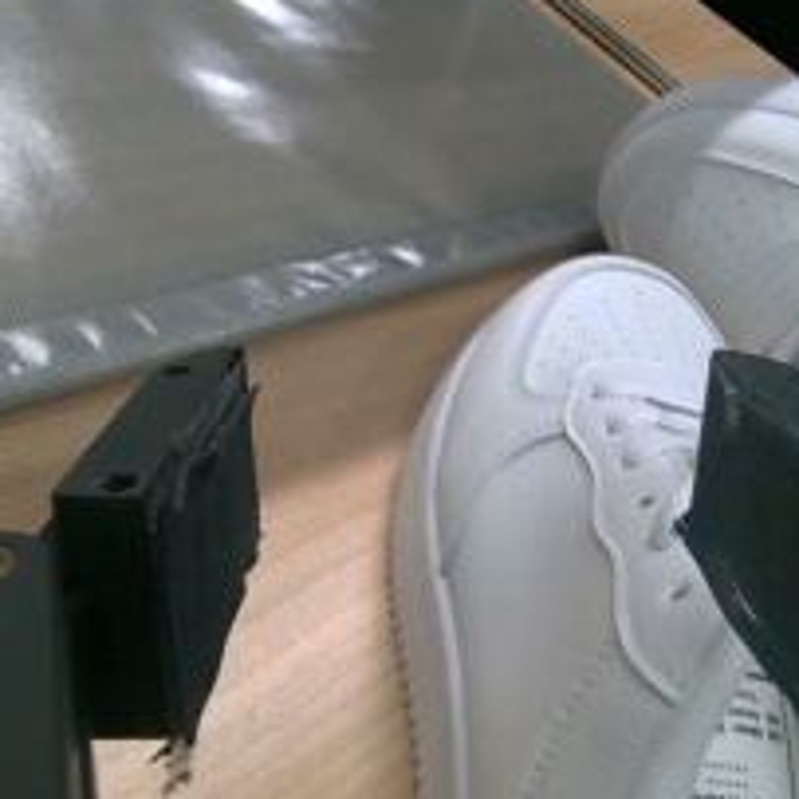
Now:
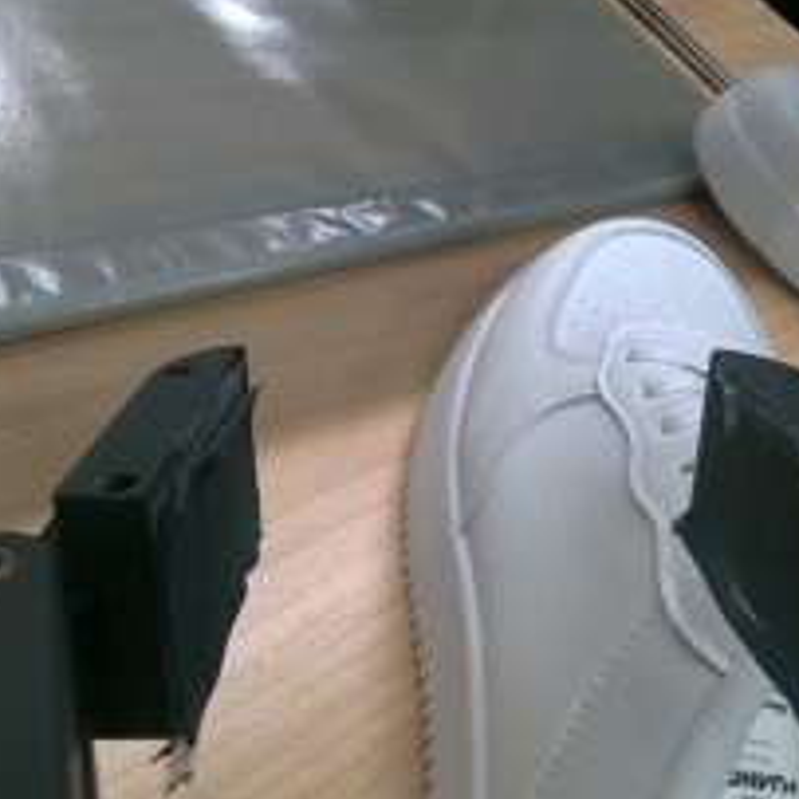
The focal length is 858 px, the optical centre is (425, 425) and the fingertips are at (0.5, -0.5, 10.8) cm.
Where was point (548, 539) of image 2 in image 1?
[518, 578]
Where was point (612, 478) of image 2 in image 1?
[575, 515]
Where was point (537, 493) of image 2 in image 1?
[507, 533]
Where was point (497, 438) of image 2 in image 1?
[470, 480]
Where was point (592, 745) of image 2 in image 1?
[558, 780]
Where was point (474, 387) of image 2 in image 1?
[450, 429]
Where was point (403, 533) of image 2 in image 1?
[389, 576]
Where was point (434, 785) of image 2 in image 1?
out of view
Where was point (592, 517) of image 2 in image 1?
[558, 555]
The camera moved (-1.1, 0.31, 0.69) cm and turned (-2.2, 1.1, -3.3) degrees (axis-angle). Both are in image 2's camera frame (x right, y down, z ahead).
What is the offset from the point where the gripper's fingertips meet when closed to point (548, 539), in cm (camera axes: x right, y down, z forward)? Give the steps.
Match in image 1: (518, 578)
Lens distortion: small
Corrected for the turn = (518, 578) rotated by (2.2, -1.1, 3.3) degrees = (493, 549)
Disparity in x = 493 - 548 = -55 px
Pixels from centre = 493 - 425 = 68 px
Depth = (focal length * move right - pixels from centre * move ahead) / disparity = (858 * (-1.1) - 68 * 0.69) / (-55) = (-943.8 - 46.92) / (-55) = -990.72 / (-55) = 18.0 cm
Right of the camera = (x - centre x) * depth / focal length = (548 - 425) * 18.0 / 858 = 2.6 cm
Down from the camera = (y - centre y) * depth / focal length = (539 - 425) * 18.0 / 858 = 2.4 cm
Offset = (right, down, depth) - fingertips = (2.6, 2.4, 18.0) - (0.5, -0.5, 10.8) = (2.1, 2.9, 7.2) cm
Between the fingers? no
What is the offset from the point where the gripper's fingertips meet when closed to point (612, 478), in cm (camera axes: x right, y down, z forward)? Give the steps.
Match in image 1: (575, 515)
Lens distortion: small
Corrected for the turn = (575, 515) rotated by (2.2, -1.1, 3.3) degrees = (553, 490)
Disparity in x = 553 - 612 = -59 px
Pixels from centre = 553 - 425 = 128 px
Depth = (focal length * move right - pixels from centre * move ahead) / disparity = (858 * (-1.1) - 128 * 0.69) / (-59) = (-943.8 - 88.32) / (-59) = -1032.12 / (-59) = 17.5 cm
Right of the camera = (x - centre x) * depth / focal length = (612 - 425) * 17.5 / 858 = 3.8 cm
Down from the camera = (y - centre y) * depth / focal length = (478 - 425) * 17.5 / 858 = 1.1 cm
Offset = (right, down, depth) - fingertips = (3.8, 1.1, 17.5) - (0.5, -0.5, 10.8) = (3.3, 1.6, 6.7) cm
Between the fingers? no
